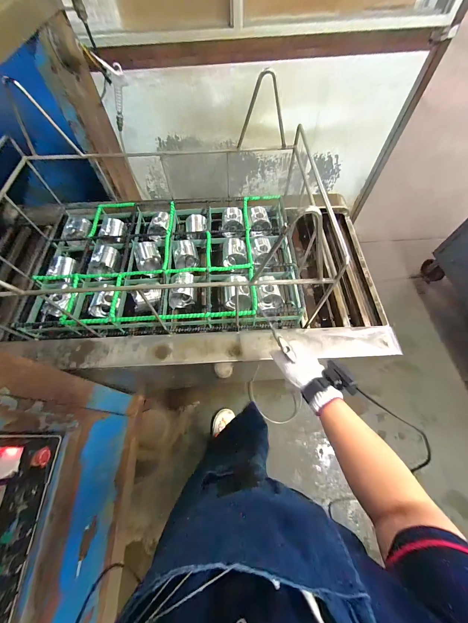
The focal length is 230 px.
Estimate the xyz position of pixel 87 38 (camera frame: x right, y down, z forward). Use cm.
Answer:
(-45.1, -83.9, 71.3)

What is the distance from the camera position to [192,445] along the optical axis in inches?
48.08

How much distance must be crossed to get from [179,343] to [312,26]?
1276mm

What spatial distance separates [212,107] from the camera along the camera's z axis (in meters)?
1.097

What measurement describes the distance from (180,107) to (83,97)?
0.511 m

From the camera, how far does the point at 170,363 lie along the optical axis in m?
0.642

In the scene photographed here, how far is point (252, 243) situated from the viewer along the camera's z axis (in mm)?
773

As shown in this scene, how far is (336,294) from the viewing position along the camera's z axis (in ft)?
2.522

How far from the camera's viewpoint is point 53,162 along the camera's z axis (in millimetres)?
760

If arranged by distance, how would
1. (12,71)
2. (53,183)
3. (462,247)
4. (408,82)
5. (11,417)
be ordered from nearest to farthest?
(11,417)
(12,71)
(53,183)
(408,82)
(462,247)

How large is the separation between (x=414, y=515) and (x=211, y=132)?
1.491m

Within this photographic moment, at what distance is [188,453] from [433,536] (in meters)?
1.151

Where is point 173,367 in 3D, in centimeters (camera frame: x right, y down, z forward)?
(-32.8, 30.7, 126.2)

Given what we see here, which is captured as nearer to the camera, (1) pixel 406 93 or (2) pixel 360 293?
(2) pixel 360 293

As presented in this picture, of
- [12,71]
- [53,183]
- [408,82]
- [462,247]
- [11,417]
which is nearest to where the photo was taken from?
[11,417]

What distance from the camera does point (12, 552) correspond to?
0.450 m

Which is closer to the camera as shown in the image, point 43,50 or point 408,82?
point 43,50

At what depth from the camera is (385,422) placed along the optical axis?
1.158 meters

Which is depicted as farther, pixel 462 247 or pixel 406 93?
pixel 462 247

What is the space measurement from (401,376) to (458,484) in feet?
1.737

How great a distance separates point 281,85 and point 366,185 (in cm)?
72.0

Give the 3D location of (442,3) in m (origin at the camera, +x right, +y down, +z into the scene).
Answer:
(0.760, -1.123, 0.845)

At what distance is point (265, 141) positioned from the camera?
1247 mm
